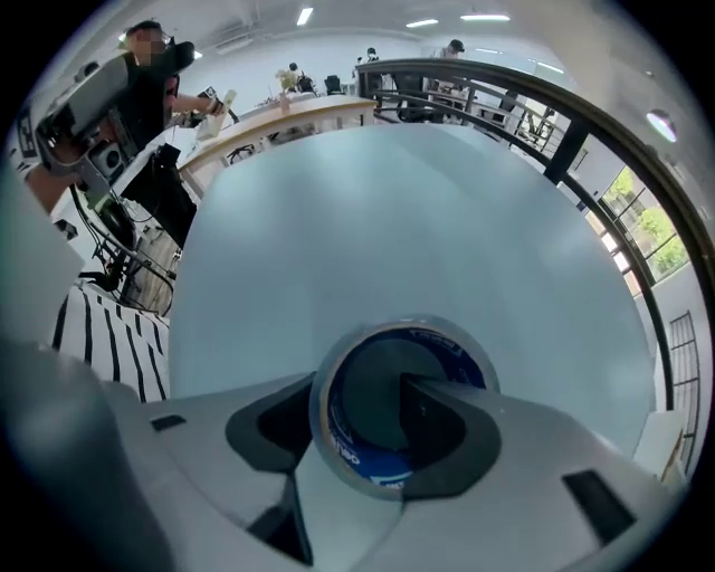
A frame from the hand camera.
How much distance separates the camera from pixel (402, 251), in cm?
16.9 centimetres

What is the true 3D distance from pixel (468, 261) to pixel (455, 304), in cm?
5.4 centimetres

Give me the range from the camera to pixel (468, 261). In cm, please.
16.2 centimetres

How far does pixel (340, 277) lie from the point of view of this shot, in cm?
16.0 centimetres

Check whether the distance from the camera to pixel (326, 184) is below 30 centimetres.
yes

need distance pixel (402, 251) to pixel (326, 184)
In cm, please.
15.5 centimetres

